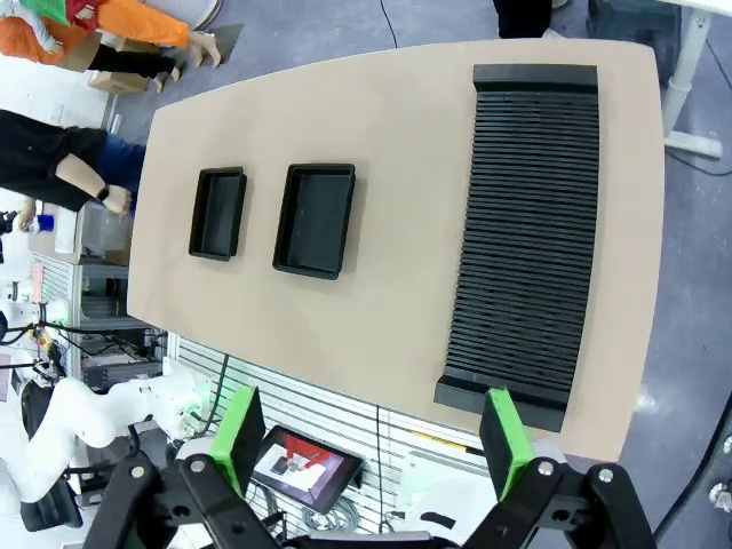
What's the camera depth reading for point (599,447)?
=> 463 millimeters.
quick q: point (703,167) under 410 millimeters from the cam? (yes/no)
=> No.
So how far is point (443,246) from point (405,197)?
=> 99 millimeters.
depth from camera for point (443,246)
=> 587 millimeters.
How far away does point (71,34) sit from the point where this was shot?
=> 1644 millimeters.
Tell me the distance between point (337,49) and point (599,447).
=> 1922 millimeters.
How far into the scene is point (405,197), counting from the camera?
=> 618 millimeters.
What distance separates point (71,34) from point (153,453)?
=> 2822 millimeters.
